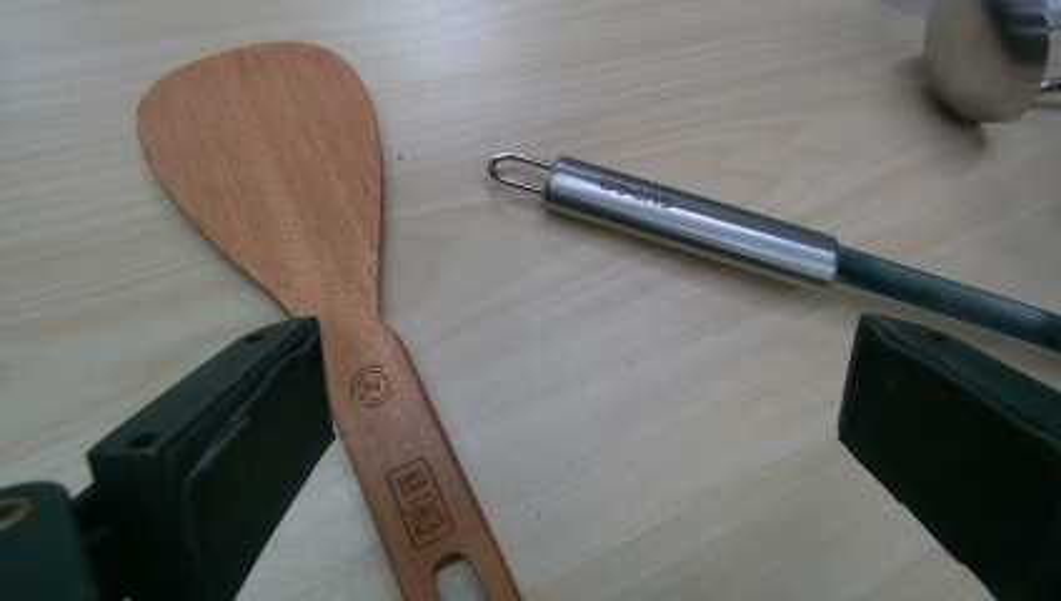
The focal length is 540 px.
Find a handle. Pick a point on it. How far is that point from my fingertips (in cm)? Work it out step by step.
Where the fingertips would meet: pixel (580, 331), depth ≈ 11.2 cm
Handle: pixel (429, 519), depth ≈ 13.6 cm
Forward = object depth − fingertip depth = 13.6 − 11.2 = 2.4 cm
Right of the fingertips ≈ -3.6 cm
Down from the fingertips ≈ 4.9 cm
Distance = √(forward² + right² + down²) = √(2.4² + (-3.6)² + 4.9²) = 6.5 cm
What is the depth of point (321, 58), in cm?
20.7
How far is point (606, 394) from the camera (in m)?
0.17
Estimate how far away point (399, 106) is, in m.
0.21
